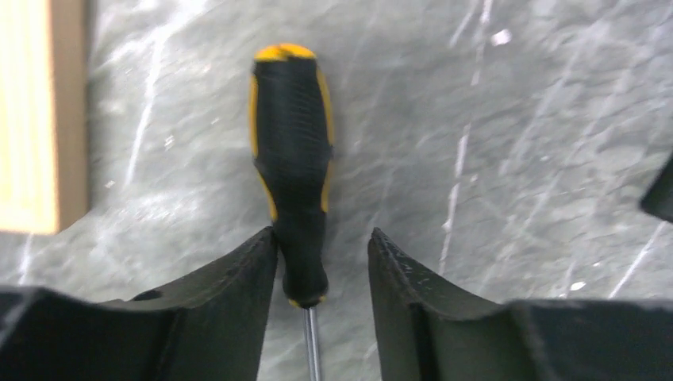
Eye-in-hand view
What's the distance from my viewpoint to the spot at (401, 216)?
160 mm
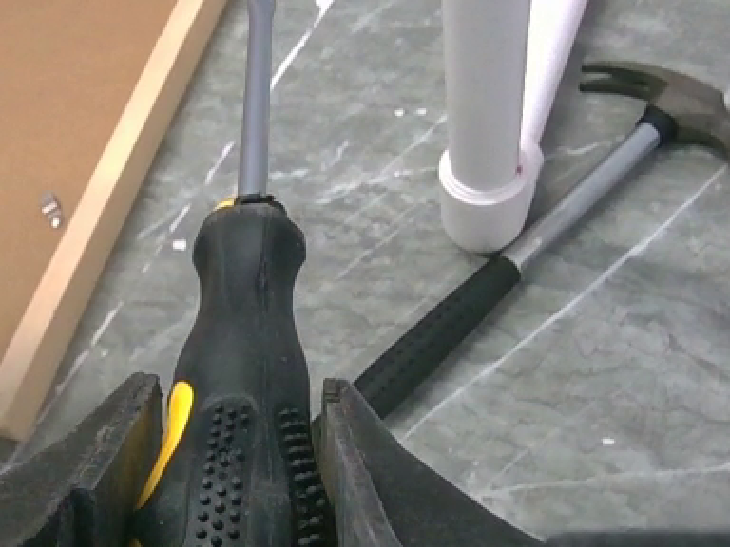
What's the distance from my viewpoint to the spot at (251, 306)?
131 mm
